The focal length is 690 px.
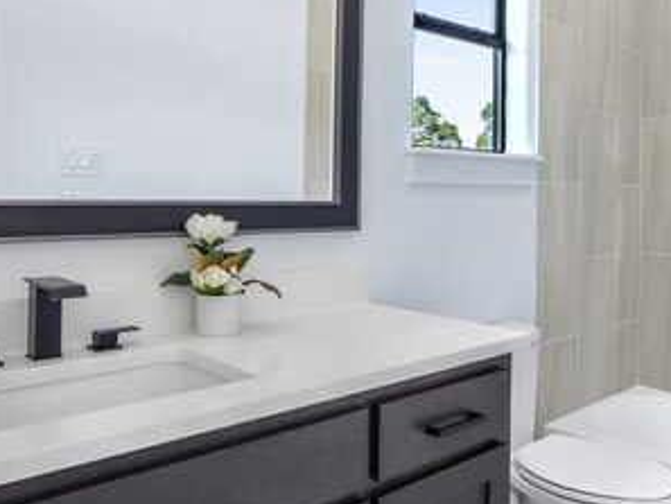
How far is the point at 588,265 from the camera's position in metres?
2.65

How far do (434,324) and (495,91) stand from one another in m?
1.18

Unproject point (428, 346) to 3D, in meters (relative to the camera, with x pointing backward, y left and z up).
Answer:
(-1.35, -0.18, -0.18)

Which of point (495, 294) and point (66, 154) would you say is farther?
point (495, 294)

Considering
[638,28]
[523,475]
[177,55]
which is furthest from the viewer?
[638,28]

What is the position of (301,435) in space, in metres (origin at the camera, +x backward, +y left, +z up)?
(-1.10, 0.04, -0.27)

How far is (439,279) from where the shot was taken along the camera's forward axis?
6.90ft

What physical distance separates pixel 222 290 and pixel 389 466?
0.50m

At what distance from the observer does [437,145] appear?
224 centimetres

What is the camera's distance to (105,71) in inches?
57.2

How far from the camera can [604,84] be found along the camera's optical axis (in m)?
2.65

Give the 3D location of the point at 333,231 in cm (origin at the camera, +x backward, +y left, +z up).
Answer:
(-180, 0, 6)

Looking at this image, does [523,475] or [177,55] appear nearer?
[177,55]

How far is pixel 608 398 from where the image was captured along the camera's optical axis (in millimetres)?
2735

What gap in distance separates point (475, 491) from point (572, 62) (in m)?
1.74

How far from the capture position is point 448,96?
228 centimetres

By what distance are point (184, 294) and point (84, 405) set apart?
32 centimetres

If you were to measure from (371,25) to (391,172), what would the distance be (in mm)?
411

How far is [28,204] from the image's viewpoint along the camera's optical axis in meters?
1.36

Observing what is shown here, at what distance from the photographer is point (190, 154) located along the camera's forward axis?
5.17 feet

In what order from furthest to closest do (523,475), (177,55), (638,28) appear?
(638,28) > (523,475) > (177,55)

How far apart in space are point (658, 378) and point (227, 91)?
227 centimetres

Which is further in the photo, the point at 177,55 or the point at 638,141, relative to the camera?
the point at 638,141
